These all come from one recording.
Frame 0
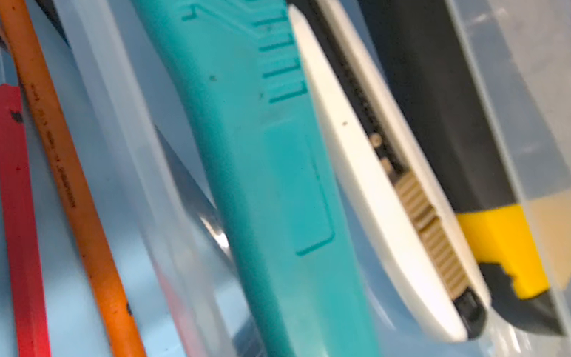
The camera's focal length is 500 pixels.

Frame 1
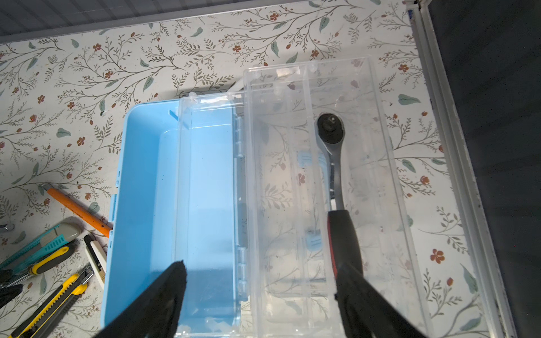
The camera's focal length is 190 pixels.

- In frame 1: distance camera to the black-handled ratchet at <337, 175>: 165 mm.
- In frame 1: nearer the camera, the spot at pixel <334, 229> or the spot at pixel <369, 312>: The spot at pixel <369, 312>.
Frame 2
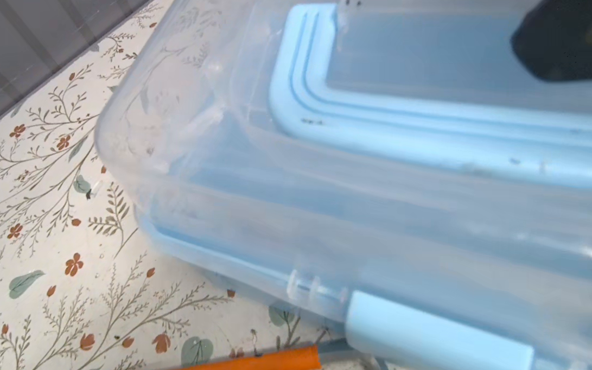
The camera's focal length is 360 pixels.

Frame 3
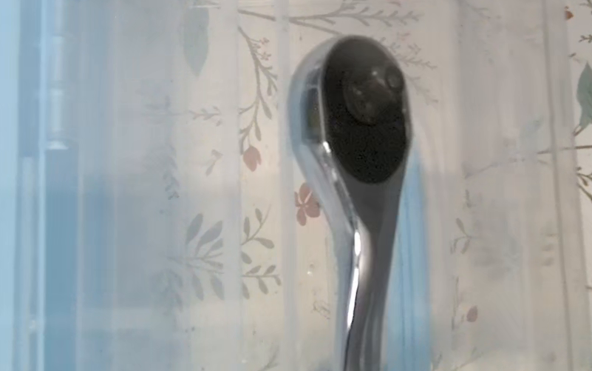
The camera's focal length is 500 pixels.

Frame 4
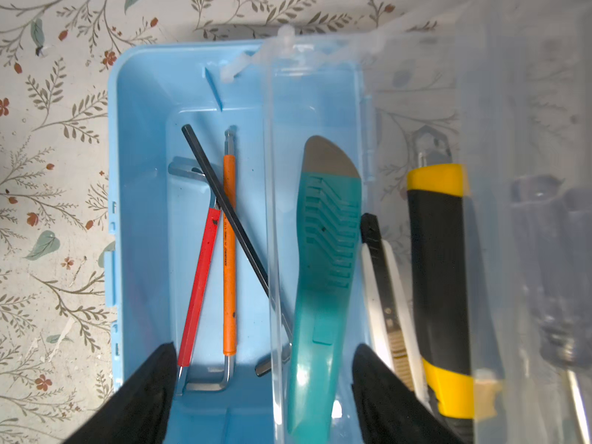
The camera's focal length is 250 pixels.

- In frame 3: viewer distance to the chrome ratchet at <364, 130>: 104 mm.
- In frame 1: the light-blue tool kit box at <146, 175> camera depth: 288 mm.
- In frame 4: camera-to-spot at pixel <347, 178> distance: 134 mm.
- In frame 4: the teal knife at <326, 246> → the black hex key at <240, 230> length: 94 mm.
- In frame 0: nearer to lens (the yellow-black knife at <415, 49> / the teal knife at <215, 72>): The teal knife.
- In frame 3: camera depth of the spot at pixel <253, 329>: 233 mm.
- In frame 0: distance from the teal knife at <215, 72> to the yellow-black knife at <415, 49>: 54 mm.
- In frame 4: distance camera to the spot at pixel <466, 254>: 140 mm.
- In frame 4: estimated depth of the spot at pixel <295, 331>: 134 mm.
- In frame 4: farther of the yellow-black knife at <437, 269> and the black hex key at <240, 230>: The black hex key.
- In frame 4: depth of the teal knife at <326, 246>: 133 mm.
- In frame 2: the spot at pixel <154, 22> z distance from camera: 393 mm.
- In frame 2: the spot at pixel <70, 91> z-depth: 361 mm.
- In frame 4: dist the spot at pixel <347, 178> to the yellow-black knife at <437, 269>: 65 mm.
